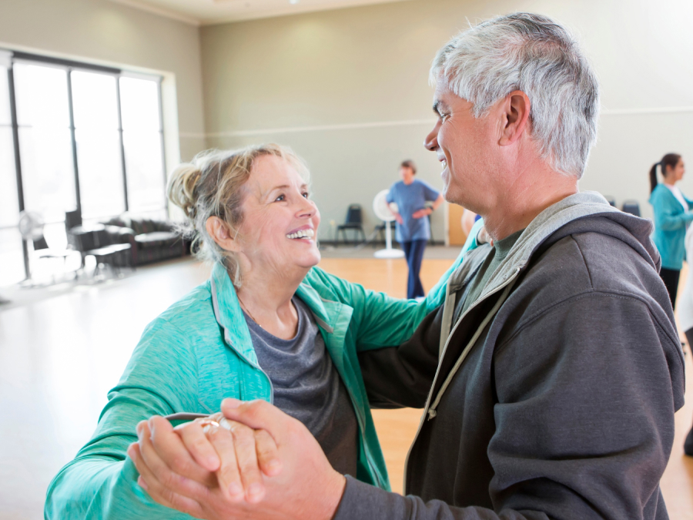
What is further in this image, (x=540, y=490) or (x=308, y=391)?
(x=308, y=391)

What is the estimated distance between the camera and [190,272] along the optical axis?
11430 mm

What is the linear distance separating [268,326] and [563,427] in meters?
0.96

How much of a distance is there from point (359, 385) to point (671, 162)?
4.91m

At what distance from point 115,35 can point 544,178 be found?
1379 centimetres

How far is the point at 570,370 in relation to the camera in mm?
809

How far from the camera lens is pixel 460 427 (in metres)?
1.08

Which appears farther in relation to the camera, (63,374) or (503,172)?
(63,374)

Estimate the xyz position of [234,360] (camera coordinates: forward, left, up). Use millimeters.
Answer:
(1420, 260, -235)

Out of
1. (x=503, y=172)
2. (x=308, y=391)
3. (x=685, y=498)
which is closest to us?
(x=503, y=172)

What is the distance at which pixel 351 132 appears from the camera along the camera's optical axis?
47.7 feet

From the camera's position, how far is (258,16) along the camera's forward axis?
595 inches

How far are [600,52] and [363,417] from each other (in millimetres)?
12822

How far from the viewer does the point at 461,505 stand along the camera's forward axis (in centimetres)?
109

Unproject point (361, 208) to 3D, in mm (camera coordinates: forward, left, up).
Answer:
(14620, -374, 1253)

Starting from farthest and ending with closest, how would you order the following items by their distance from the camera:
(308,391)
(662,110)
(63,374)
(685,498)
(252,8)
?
1. (252,8)
2. (662,110)
3. (63,374)
4. (685,498)
5. (308,391)

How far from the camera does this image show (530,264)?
3.27 ft

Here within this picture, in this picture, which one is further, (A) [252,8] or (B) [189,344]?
(A) [252,8]

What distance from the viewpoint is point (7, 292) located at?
9.95 m

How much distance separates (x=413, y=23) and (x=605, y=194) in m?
5.78

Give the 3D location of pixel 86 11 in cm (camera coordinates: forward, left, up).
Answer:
(1233, 517, 495)

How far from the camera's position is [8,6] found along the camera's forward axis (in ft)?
35.1

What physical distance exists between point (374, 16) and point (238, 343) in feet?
45.8
